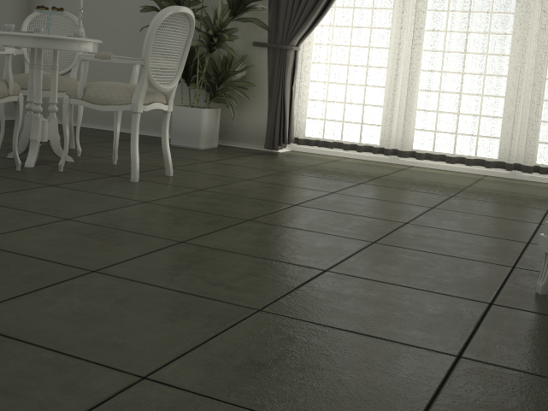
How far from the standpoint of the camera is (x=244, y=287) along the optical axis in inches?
98.9

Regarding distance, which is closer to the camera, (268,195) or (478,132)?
(268,195)

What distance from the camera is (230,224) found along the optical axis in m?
3.49

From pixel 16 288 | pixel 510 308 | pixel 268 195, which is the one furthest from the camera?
pixel 268 195

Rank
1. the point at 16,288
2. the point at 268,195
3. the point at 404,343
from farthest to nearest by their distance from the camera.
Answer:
1. the point at 268,195
2. the point at 16,288
3. the point at 404,343

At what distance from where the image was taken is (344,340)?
6.91 feet

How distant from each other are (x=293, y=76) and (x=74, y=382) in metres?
5.04

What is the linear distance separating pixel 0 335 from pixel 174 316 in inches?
19.1

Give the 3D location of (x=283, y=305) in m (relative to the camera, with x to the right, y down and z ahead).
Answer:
(0.03, 0.31, 2.36)

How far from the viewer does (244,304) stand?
2333mm

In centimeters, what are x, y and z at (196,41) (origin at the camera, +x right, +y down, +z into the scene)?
(-65, -136, 617)

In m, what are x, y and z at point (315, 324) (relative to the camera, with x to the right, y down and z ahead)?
(0.12, 0.34, 2.21)

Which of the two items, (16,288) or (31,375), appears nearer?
(31,375)

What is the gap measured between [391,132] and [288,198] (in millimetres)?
2207

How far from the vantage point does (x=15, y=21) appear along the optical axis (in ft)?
25.0

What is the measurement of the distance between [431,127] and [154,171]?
2.46 m

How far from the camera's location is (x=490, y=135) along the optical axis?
596 cm

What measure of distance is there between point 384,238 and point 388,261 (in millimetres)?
426

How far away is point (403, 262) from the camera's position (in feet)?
10.0

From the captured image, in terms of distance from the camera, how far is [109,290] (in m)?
2.35

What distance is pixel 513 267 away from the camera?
10.3 ft

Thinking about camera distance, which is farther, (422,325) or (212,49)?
(212,49)

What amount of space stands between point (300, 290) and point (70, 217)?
1.29 m
